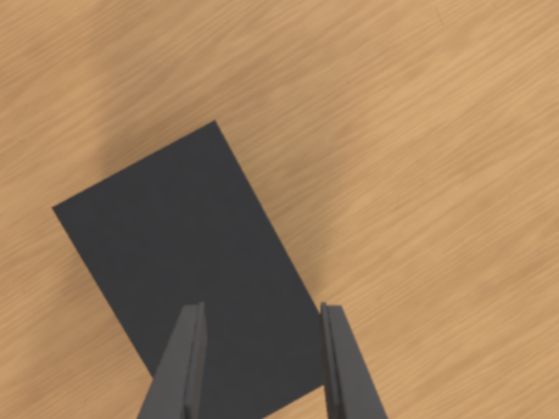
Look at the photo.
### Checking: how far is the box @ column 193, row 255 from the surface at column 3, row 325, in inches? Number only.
6.5

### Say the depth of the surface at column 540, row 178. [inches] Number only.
14.2

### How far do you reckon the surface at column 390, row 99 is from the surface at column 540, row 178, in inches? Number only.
4.4

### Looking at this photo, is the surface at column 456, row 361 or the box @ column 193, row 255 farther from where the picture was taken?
surface at column 456, row 361

